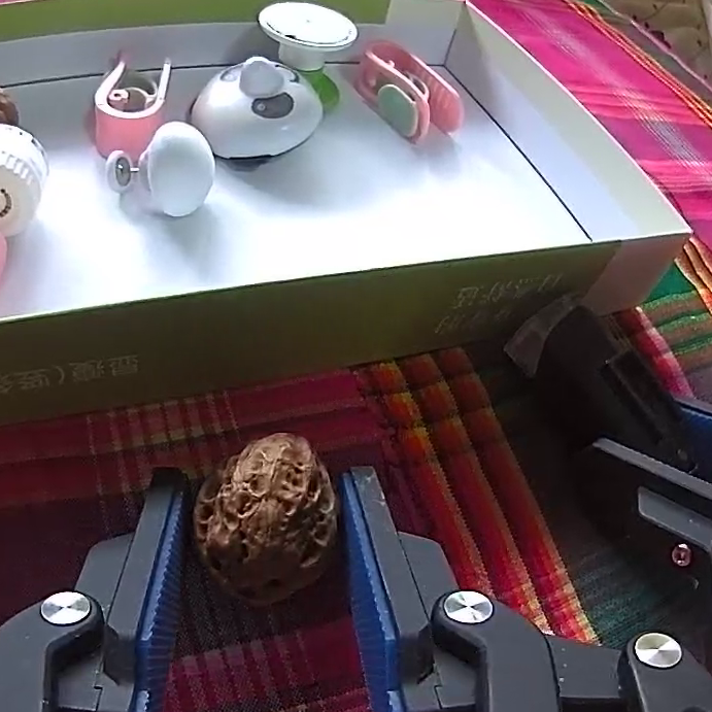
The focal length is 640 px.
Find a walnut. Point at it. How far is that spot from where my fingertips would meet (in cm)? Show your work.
Where the fingertips would meet: pixel (261, 491), depth ≈ 13.1 cm
Walnut: pixel (263, 516), depth ≈ 10.1 cm
Ahead = object depth - fingertip depth = 10.1 - 13.1 = -3.0 cm
Right of the fingertips ≈ 0.0 cm
Down from the fingertips ≈ -0.4 cm
Distance = √(ahead² + right² + down²) = √((-3.0)² + 0.0² + (-0.4)²) = 3.0 cm
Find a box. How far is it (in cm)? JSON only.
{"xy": [159, 346], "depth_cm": 12.4}
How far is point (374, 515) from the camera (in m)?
0.101
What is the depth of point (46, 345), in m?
0.113
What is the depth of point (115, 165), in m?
0.175
